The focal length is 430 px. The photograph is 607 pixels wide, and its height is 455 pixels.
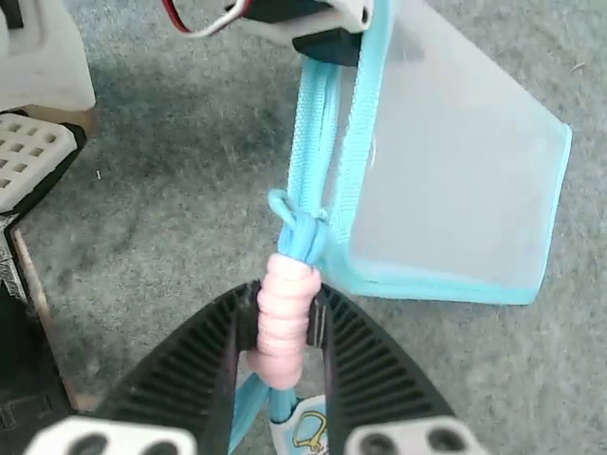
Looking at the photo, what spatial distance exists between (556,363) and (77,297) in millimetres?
309

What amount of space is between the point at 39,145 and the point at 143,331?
0.377 feet

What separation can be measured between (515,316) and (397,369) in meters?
0.232

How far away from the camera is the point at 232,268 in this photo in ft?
0.831

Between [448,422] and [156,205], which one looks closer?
[448,422]

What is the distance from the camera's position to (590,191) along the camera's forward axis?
31.7 centimetres

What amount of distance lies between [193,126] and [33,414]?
17.8 cm

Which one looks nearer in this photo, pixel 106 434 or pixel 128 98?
pixel 106 434

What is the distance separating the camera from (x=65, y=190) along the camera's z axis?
9.36 inches

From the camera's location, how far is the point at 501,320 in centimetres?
29.0

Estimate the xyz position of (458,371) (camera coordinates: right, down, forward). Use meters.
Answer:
(0.096, 0.094, 0.281)

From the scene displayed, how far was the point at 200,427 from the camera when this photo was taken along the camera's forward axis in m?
0.082

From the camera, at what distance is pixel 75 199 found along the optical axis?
23.8 centimetres

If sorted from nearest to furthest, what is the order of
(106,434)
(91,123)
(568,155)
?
1. (106,434)
2. (91,123)
3. (568,155)

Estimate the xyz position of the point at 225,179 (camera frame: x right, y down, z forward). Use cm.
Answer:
(-5.2, -2.9, 25.5)

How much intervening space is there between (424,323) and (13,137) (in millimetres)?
260

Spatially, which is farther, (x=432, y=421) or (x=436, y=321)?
(x=436, y=321)

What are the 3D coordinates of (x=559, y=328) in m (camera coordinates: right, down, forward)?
(0.172, 0.070, 0.299)

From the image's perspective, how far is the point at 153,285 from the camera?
9.60 inches

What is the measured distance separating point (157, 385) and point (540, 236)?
10.99 inches

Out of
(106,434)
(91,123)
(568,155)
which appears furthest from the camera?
(568,155)

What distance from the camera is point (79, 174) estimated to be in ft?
0.786

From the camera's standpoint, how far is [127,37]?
0.249m
